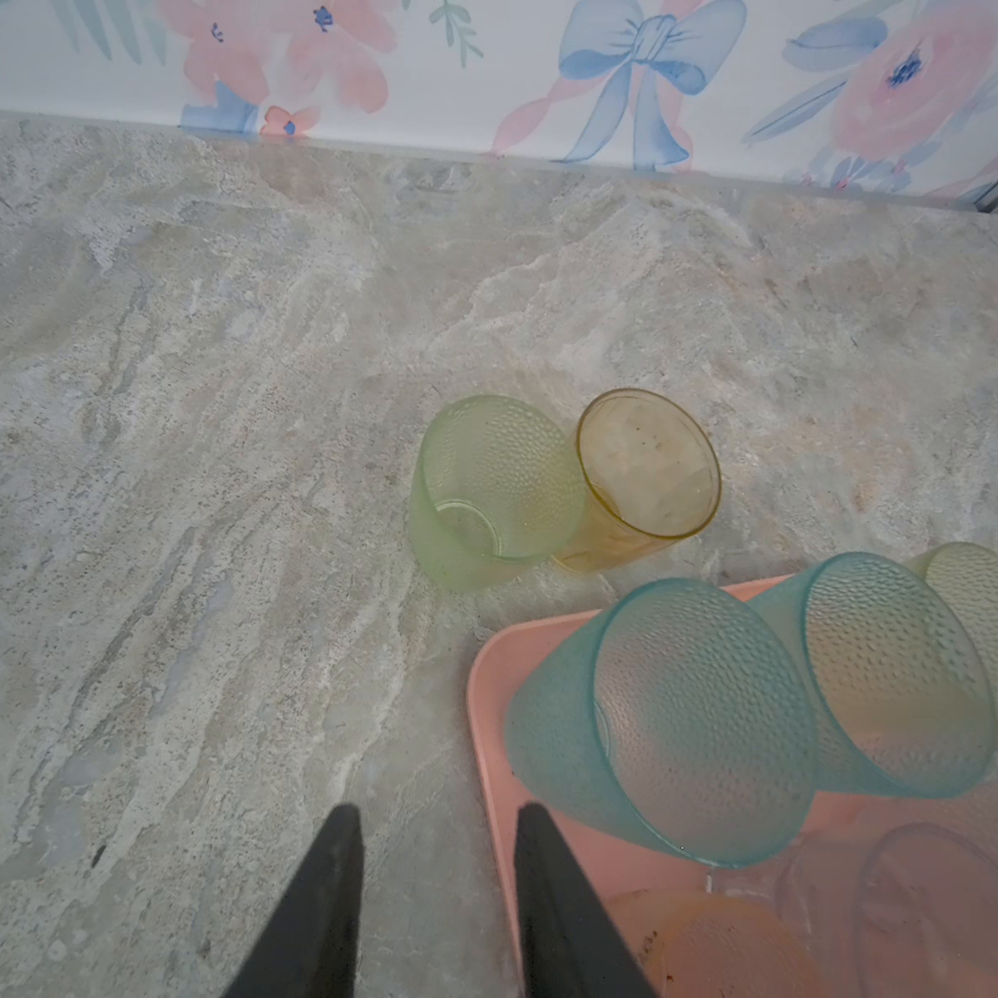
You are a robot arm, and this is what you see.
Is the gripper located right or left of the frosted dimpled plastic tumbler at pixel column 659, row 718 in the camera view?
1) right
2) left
2)
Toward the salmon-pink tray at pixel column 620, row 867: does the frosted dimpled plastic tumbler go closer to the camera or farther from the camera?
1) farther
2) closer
1)
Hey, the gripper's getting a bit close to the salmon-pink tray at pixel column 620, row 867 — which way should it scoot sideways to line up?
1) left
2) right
2)
